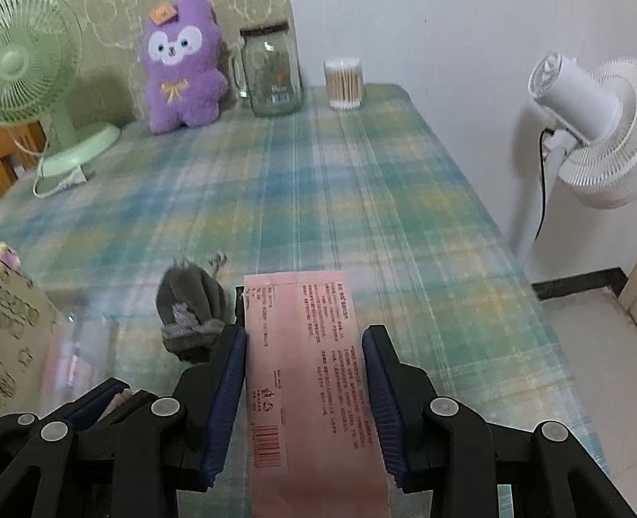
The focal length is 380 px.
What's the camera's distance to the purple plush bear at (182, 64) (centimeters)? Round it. Estimated at 49 centimeters.
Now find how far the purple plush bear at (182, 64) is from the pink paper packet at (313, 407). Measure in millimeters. Straight line: 551 millimeters.
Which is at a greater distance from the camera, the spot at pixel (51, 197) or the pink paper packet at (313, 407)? The spot at pixel (51, 197), I'd say.
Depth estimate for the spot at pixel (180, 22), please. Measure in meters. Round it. It's roughly 0.48 meters from the lens.
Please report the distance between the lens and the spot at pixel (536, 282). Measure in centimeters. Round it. Around 104 centimeters.
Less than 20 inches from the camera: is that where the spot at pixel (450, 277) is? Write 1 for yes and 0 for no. 1
